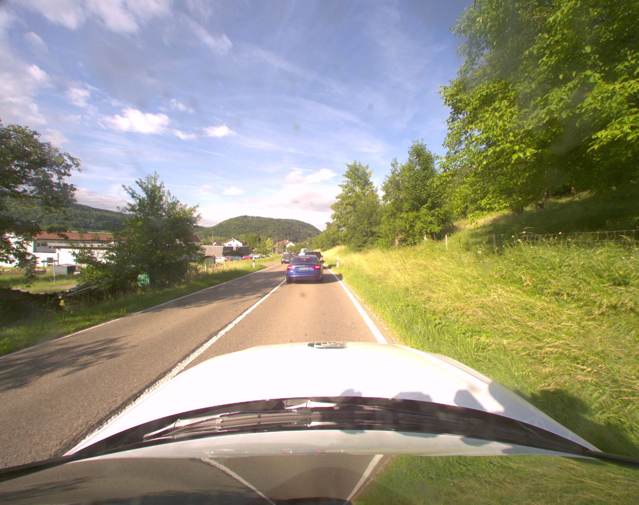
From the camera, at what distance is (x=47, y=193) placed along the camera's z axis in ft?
24.5

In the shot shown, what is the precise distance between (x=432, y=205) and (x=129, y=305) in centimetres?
1660

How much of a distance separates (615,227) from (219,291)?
43.0 feet

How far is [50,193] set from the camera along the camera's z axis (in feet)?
24.6

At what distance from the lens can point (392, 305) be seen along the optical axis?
19.4 feet

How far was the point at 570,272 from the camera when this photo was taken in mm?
5419

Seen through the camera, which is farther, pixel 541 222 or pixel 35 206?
pixel 541 222

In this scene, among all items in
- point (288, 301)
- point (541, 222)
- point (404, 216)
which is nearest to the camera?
point (288, 301)

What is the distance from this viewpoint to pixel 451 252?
974 centimetres

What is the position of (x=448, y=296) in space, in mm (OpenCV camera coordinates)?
(3249, 1181, 6257)

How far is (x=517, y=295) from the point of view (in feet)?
17.5

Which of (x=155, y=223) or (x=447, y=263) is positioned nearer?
(x=447, y=263)

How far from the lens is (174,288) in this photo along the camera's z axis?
9899mm

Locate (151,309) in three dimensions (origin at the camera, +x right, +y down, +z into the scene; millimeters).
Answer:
(-4757, 1595, 6590)

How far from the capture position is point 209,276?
13395 mm

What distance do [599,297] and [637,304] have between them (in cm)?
39

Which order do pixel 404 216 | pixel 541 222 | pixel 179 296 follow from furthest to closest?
1. pixel 404 216
2. pixel 541 222
3. pixel 179 296

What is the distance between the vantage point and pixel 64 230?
271 inches

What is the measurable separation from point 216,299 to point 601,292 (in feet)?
29.9

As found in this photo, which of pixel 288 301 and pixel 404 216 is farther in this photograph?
pixel 404 216

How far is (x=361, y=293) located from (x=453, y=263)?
10.6ft

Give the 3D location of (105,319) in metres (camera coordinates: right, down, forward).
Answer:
(-5.16, 1.60, 5.66)

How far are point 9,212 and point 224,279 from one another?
8.48m
